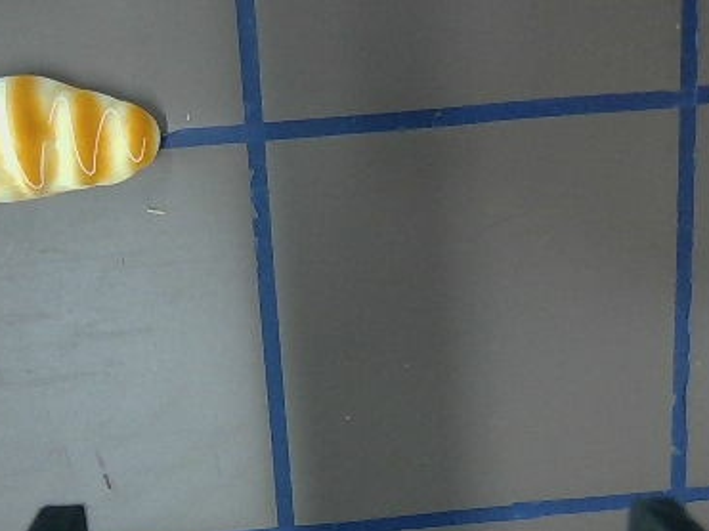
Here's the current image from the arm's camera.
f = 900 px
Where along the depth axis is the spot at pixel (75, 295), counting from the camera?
The spot at pixel (75, 295) sits about 0.487 meters away.
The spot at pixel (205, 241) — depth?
It's 0.490 meters away.
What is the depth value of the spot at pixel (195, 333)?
About 0.499 meters from the camera.
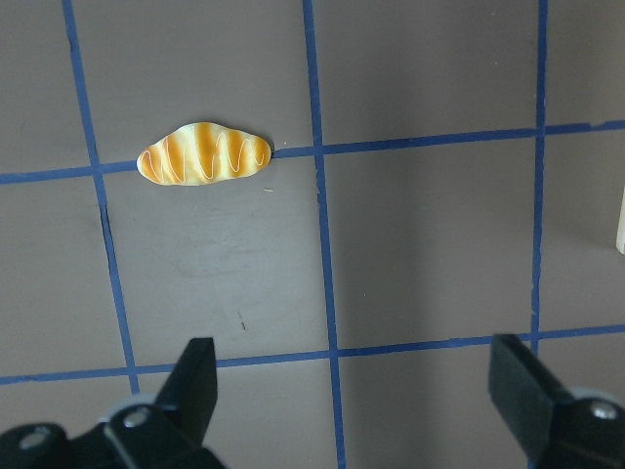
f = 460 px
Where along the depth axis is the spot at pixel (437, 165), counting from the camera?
The spot at pixel (437, 165) sits about 0.495 meters away.
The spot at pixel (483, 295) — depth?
It's 0.528 meters away.
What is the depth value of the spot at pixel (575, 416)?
About 0.099 meters from the camera.
